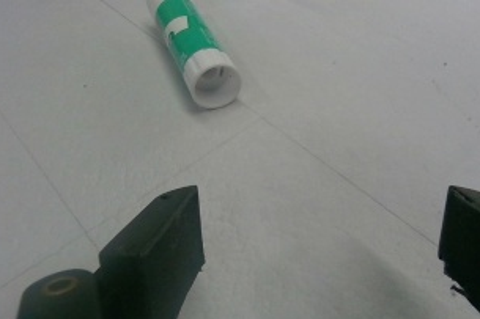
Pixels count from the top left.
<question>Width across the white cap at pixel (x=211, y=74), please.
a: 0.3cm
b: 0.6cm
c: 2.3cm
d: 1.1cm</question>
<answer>c: 2.3cm</answer>
